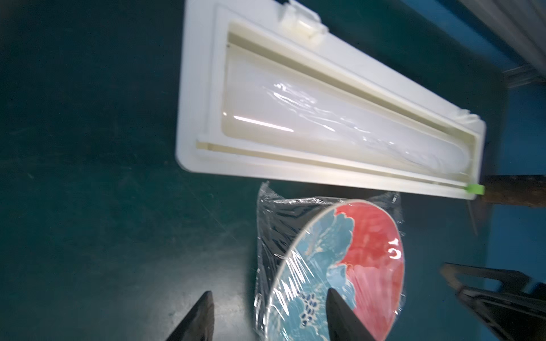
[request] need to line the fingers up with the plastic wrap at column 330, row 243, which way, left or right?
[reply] right
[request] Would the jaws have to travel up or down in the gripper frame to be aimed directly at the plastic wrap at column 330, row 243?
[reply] down
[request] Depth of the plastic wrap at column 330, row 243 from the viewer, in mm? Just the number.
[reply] 210
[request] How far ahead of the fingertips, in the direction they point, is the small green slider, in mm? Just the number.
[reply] 139
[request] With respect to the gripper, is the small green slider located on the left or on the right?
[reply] right
